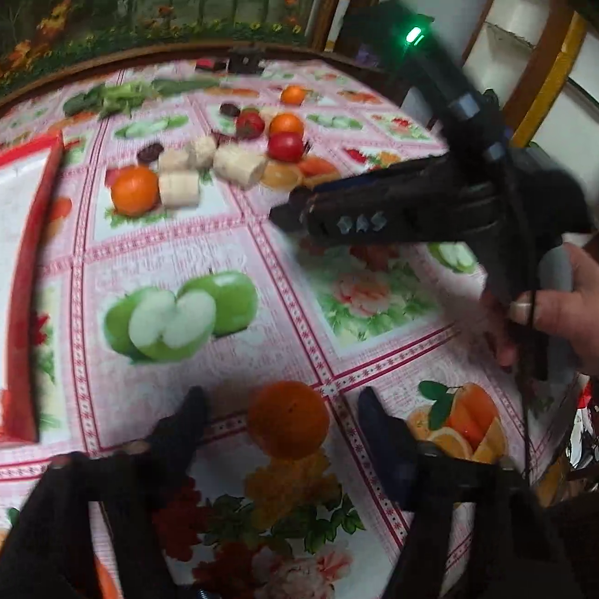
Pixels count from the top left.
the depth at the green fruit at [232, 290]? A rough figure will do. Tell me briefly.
Somewhere near 16 cm.
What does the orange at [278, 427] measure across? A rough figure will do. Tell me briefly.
I'd put it at 3 cm.
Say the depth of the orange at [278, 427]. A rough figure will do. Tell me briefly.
I'd say 11 cm.
